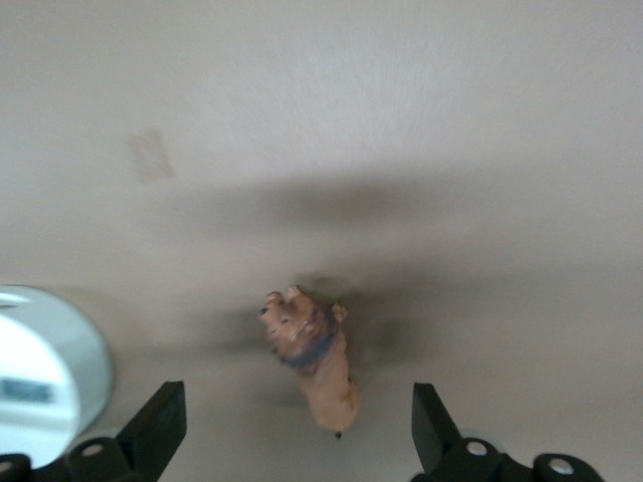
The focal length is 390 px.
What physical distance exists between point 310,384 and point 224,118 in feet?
0.516

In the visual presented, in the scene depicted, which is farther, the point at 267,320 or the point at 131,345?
the point at 131,345

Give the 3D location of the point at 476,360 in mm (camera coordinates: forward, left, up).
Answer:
(256, -100, -76)

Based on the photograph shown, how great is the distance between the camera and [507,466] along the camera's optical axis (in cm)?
10.2

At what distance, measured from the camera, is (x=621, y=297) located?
24.1cm

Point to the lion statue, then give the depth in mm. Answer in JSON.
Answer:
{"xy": [312, 357], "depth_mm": 188}

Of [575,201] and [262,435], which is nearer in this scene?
[575,201]

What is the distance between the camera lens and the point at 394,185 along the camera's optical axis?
0.758ft

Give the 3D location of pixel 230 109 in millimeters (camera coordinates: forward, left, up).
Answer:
(225, 54, 78)

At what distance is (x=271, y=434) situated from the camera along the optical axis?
27.6 cm

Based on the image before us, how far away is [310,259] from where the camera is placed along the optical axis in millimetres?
244

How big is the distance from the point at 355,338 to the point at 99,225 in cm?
17.9

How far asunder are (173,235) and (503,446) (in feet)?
0.872

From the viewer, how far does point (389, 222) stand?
0.237 metres

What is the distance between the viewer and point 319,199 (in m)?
0.235

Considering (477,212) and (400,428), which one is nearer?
(477,212)

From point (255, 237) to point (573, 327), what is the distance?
210 mm

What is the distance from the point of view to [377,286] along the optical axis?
9.72 inches
